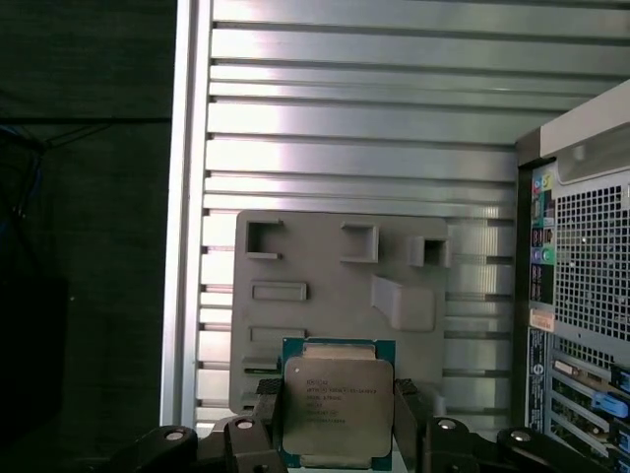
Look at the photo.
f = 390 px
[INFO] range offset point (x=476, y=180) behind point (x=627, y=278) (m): 0.141
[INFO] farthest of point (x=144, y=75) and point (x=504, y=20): point (x=144, y=75)
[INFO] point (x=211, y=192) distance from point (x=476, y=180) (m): 0.281
